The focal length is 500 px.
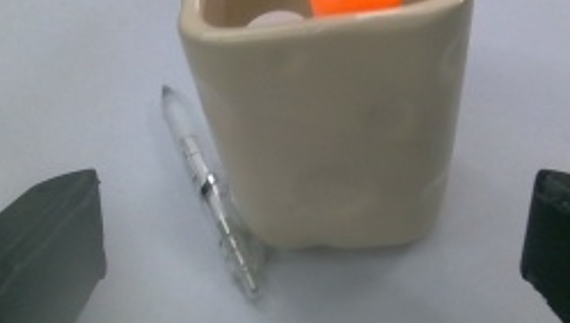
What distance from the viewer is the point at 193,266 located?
0.688 feet

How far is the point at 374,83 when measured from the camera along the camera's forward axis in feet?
0.445

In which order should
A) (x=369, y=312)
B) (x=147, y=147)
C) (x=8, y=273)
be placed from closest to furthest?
1. (x=8, y=273)
2. (x=369, y=312)
3. (x=147, y=147)

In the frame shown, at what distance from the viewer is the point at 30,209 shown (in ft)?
0.258

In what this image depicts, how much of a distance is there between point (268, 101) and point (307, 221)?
5.8cm

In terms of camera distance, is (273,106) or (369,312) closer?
(273,106)

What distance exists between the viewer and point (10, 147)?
0.919 ft

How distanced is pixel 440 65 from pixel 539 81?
0.150 metres

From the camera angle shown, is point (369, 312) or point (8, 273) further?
point (369, 312)

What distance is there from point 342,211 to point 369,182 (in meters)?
0.018

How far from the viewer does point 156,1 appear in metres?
0.371

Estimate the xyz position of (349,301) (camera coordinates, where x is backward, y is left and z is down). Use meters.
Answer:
(-0.190, -0.024, 0.053)

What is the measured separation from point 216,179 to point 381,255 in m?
0.085

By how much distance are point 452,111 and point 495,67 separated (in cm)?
13.5

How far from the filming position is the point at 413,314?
0.183m

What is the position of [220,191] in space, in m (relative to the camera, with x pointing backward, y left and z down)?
(-0.232, 0.030, 0.014)

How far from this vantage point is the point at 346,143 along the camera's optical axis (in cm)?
15.2

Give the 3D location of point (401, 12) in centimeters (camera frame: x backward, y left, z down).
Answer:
(-12.3, -2.9, -3.7)

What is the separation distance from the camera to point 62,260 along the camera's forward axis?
7.8 cm

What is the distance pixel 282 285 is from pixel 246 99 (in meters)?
0.088

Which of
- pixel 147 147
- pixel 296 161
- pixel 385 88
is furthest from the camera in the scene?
pixel 147 147

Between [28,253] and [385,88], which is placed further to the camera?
[385,88]

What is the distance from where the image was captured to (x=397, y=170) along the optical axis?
16.2 centimetres
